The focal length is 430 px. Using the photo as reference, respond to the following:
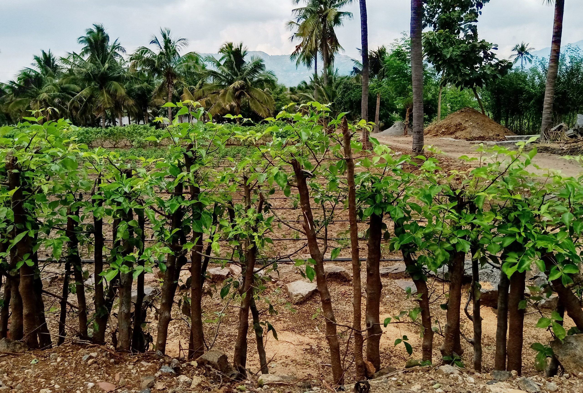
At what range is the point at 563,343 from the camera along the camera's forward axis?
5.81 feet

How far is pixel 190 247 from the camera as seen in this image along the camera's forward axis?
5.84 feet

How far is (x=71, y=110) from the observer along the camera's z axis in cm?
3234

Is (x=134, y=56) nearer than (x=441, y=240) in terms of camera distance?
No

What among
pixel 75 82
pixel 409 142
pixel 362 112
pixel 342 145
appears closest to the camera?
pixel 342 145

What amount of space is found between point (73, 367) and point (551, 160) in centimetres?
1166

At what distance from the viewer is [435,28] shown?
19141mm

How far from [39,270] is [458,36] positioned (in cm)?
1888

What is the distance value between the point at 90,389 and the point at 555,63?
15.1 meters

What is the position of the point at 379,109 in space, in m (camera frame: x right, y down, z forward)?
(5.49, -5.45, 27.06)

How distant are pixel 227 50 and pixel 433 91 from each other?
1352 centimetres

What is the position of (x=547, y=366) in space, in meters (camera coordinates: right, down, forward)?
(1.19, 0.80, 2.01)

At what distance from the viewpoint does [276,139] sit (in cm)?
164

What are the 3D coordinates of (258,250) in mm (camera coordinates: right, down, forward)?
(-173, 284, 2271)

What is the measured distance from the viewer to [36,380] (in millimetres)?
1728

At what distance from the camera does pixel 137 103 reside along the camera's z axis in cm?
3462

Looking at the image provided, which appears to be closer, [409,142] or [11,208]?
[11,208]

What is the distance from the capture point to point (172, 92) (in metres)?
30.2

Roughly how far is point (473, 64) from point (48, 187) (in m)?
17.9

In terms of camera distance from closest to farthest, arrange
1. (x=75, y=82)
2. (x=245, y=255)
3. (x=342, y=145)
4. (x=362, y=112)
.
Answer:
(x=342, y=145) < (x=245, y=255) < (x=362, y=112) < (x=75, y=82)

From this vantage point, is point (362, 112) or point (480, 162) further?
point (362, 112)

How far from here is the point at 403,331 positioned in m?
3.54

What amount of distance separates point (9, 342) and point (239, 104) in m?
26.3
